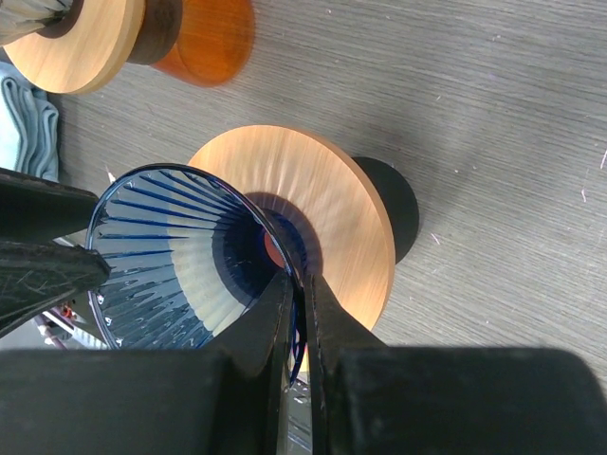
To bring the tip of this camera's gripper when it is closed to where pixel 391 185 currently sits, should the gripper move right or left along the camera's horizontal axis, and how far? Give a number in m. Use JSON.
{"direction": "right", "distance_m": 0.065}

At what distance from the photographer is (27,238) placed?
0.530 ft

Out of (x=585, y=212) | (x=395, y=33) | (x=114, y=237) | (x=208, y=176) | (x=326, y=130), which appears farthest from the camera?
(x=326, y=130)

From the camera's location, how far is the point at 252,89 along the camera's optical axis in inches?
13.38

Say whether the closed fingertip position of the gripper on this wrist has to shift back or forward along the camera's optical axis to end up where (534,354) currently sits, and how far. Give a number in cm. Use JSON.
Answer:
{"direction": "back", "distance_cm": 11.5}

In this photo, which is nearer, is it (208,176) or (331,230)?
(208,176)

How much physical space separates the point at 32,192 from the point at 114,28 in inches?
4.21

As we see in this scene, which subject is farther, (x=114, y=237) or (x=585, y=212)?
(x=585, y=212)

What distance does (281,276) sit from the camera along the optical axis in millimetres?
135

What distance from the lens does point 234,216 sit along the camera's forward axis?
185mm

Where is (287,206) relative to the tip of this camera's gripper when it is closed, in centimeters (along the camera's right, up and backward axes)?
(-0.5, 2.9, -3.3)

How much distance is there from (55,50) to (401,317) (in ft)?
0.955

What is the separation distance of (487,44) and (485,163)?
75 mm

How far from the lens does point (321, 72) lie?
31.1cm

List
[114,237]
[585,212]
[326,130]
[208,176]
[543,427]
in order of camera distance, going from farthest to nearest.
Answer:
[326,130]
[585,212]
[114,237]
[208,176]
[543,427]

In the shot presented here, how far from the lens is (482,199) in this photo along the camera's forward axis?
0.915ft

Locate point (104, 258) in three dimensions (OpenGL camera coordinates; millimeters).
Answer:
(-78, -12, -160)

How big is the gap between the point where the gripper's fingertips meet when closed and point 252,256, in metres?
0.058

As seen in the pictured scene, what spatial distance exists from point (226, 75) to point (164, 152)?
0.343ft

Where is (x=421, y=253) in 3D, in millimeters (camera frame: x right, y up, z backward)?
(88, -19, -305)

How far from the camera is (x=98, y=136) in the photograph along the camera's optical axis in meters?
0.432

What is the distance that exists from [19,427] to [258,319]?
68mm

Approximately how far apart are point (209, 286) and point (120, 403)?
0.163 m

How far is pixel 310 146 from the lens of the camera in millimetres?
172

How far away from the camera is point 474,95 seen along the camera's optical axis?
268mm

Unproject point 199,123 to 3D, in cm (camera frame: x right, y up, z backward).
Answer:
(-9.3, 9.3, -37.0)
